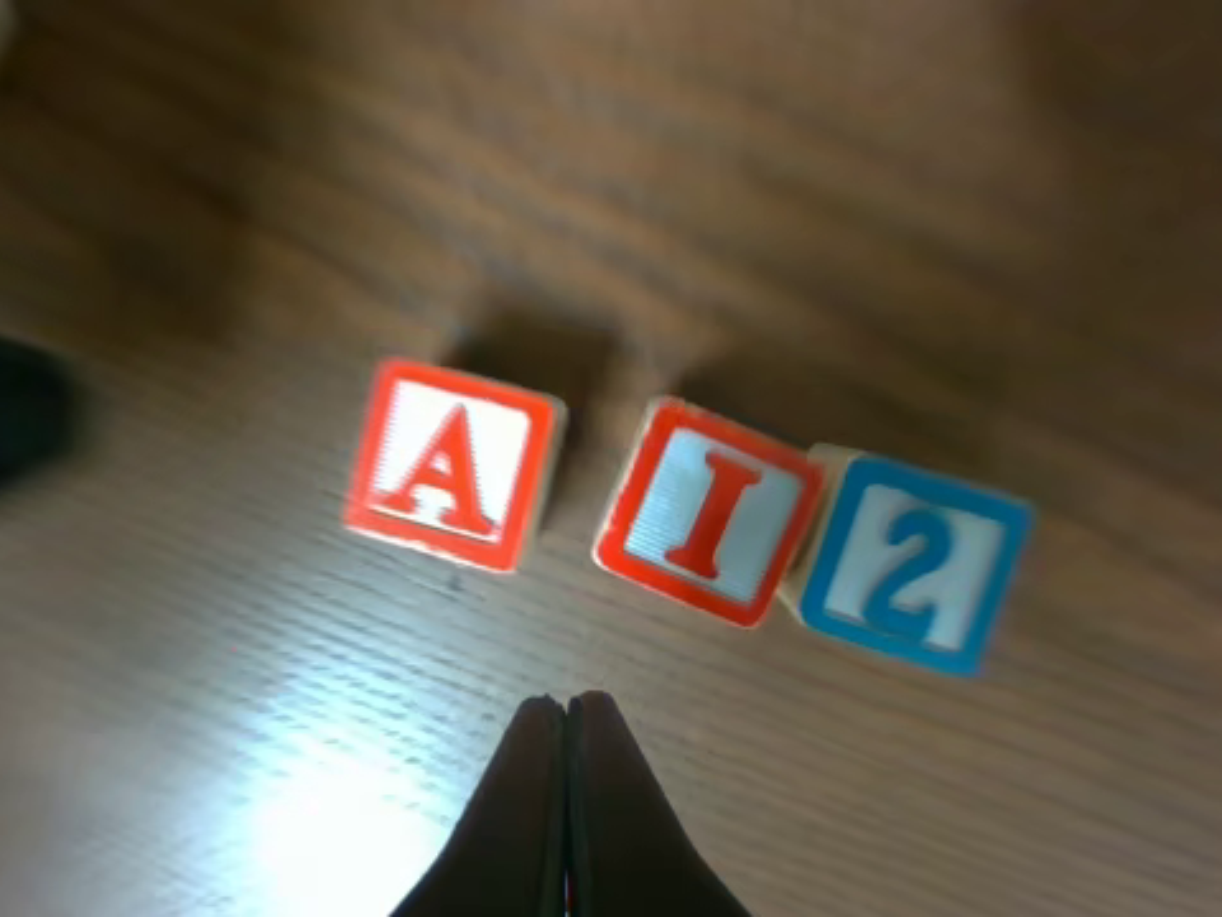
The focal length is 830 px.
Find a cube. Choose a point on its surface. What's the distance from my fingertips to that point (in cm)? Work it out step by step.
Where the fingertips would meet: pixel (553, 758), depth ≈ 9.5 cm
Cube: pixel (711, 500), depth ≈ 13.3 cm
Forward = object depth - fingertip depth = 13.3 - 9.5 = 3.8 cm
Right of the fingertips ≈ 2.5 cm
Down from the fingertips ≈ -2.7 cm
Total distance = √(forward² + right² + down²) = √(3.8² + 2.5² + (-2.7)²) = 5.3 cm
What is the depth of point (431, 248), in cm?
16.5
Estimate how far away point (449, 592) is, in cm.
16.9
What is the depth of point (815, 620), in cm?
13.3
